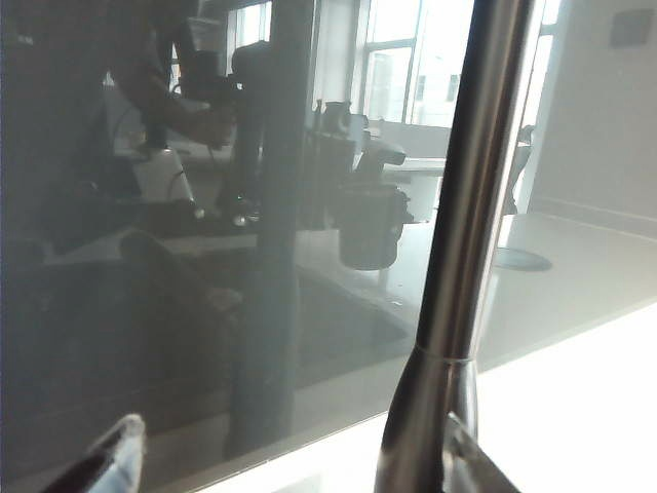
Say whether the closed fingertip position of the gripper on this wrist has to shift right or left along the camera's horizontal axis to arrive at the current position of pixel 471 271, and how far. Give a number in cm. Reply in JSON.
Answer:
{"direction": "right", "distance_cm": 5.8}

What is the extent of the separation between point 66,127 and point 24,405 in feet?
0.32

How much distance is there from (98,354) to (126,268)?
1.34 inches

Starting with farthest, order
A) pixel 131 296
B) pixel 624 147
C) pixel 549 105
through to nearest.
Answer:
pixel 624 147 → pixel 549 105 → pixel 131 296

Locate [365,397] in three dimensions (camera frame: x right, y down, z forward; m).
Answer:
(0.017, 0.089, 0.278)

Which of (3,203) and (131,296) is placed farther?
(131,296)

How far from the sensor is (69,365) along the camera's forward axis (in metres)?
0.17

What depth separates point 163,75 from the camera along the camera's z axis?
6.33 inches

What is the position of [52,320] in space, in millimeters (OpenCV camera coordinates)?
(-98, 25, 161)

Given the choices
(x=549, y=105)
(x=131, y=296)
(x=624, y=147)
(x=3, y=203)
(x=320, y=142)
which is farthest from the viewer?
(x=624, y=147)

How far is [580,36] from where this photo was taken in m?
0.32

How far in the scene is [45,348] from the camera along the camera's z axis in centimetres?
16.2

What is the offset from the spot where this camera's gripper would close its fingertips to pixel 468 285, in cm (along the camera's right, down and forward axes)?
(5.8, -2.4, 7.7)

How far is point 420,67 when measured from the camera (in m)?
0.23

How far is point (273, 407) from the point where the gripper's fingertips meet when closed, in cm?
14.7

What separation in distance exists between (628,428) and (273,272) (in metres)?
0.36

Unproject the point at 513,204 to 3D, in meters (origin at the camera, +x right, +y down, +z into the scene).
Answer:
(0.126, -0.031, 0.333)

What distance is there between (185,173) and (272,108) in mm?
44

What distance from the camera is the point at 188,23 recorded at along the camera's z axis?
0.527ft

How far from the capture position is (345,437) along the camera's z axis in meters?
0.27

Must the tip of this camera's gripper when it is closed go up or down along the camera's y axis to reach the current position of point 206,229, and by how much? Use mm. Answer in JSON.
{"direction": "up", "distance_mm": 45}

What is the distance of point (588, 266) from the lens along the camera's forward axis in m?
0.44

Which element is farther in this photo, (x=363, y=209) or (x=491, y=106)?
(x=363, y=209)

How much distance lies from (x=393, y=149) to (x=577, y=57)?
0.615 ft

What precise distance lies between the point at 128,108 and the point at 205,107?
0.03 metres

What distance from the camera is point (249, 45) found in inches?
6.83

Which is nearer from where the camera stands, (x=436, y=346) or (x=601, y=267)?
(x=436, y=346)
